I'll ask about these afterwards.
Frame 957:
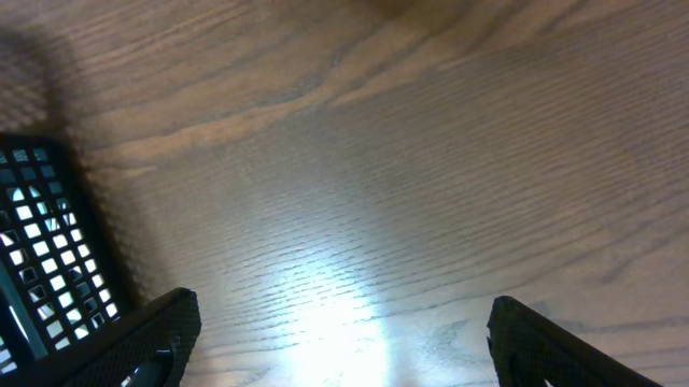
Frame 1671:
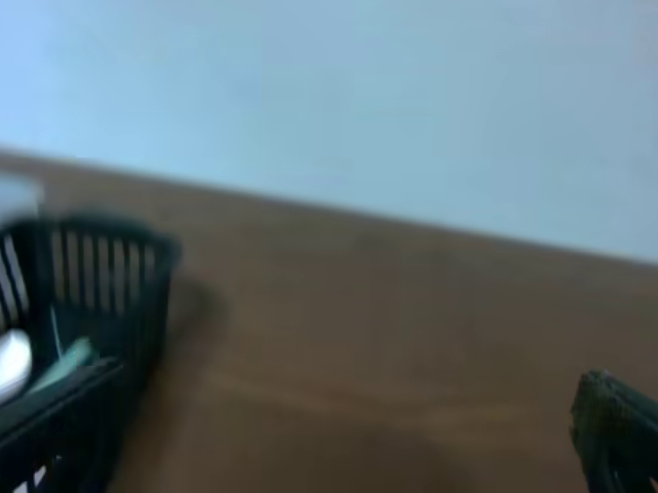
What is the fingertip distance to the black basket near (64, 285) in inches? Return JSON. {"result_in": 13.5}
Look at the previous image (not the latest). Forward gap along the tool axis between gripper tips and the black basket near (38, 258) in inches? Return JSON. {"result_in": 4.1}
